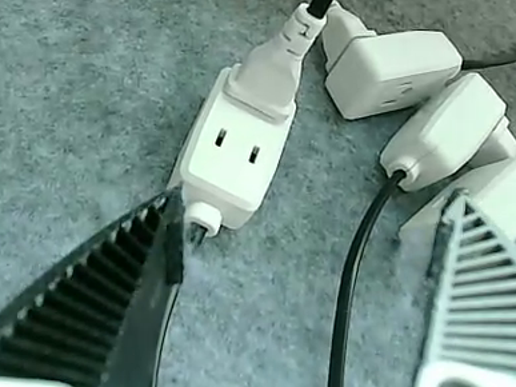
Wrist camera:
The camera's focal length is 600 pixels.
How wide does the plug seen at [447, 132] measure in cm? 2.5 cm
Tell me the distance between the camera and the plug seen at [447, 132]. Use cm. 21.3 cm
